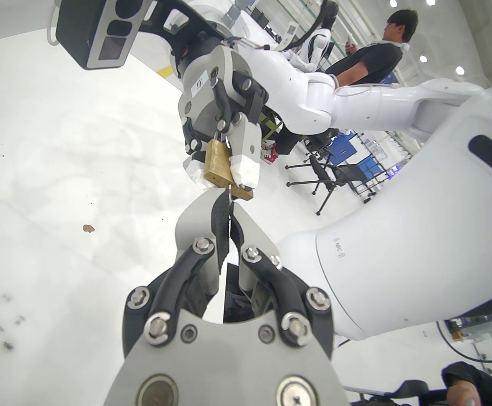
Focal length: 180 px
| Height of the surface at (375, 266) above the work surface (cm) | 22 |
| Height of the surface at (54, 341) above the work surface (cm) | 0 |
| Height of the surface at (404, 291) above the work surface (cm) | 24 |
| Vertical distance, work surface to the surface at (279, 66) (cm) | 28 |
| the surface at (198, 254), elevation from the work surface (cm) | 22 |
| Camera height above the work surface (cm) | 29 |
